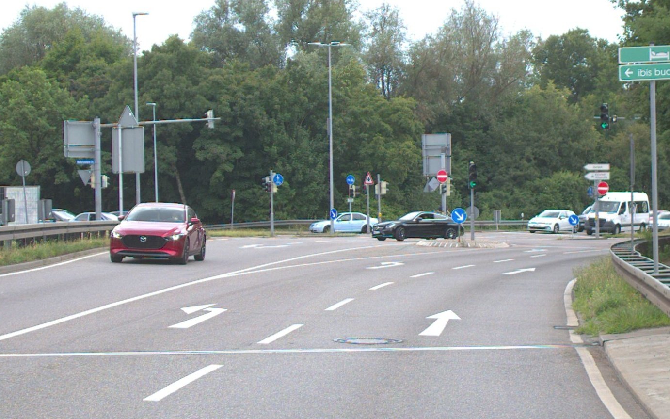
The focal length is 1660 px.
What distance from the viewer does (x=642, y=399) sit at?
13.5 metres

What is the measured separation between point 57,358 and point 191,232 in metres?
23.7

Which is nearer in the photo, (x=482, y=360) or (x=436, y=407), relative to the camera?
(x=436, y=407)

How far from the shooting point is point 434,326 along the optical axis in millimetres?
21026

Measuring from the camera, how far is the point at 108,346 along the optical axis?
56.4 ft

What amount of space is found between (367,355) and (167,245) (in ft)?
73.9

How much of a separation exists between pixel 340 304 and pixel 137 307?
3433 mm

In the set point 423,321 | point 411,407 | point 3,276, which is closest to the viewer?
point 411,407

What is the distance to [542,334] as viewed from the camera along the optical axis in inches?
803

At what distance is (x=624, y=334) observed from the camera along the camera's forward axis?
1933cm

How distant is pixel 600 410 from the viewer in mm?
12600

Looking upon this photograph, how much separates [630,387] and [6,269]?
19.0 m

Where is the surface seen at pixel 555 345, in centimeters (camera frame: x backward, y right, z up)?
(-1879, 250, -153)

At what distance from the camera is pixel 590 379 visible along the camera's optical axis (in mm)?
14899

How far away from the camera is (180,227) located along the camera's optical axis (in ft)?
129

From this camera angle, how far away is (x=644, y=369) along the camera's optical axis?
15.3 metres

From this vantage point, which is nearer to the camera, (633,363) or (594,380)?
(594,380)

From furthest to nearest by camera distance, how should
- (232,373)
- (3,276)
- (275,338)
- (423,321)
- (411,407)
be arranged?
(3,276), (423,321), (275,338), (232,373), (411,407)

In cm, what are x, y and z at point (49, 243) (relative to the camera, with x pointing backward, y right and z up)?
(-3932, -677, -81)

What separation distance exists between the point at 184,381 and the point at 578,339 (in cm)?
685

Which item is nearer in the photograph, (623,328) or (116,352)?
(116,352)

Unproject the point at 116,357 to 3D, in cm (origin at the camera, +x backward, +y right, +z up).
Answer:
(-1596, -210, -141)

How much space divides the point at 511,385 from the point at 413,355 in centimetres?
272
